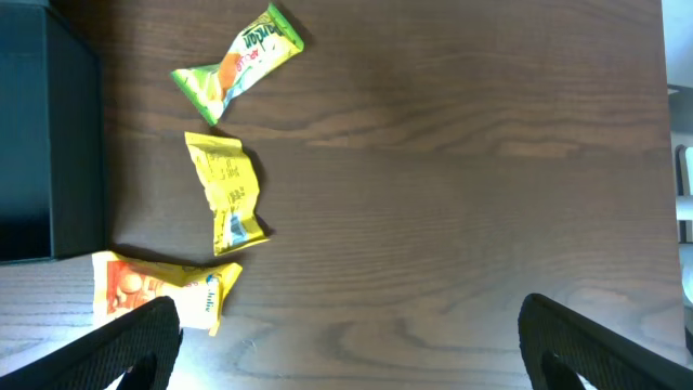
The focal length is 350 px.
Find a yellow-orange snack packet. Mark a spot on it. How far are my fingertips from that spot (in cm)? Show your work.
Where the fingertips would meet: pixel (342, 322), depth ~ 9.5 cm
Yellow-orange snack packet: pixel (133, 281), depth ~ 28.7 cm
Ahead = object depth - fingertip depth = 28.7 - 9.5 = 19.2 cm
Right of the fingertips ~ -17.2 cm
Down from the fingertips ~ 3.8 cm
Distance = sqrt(ahead**2 + right**2 + down**2) = sqrt(19.2**2 + (-17.2)**2 + 3.8**2) = 26.1 cm
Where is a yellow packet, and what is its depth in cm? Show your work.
Location: (220, 158)
Opposite edges: (215, 136), (243, 248)
Span in the image = sqrt((243 - 215)**2 + (248 - 136)**2) = 115 px
Actual span ~ 10.6 cm
Distance from the camera = focal length * actual span / span in the image = 350 * 10.6 / 115 = 32.3 cm
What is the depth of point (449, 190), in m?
0.395
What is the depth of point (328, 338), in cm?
35.3
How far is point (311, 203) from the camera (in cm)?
35.9
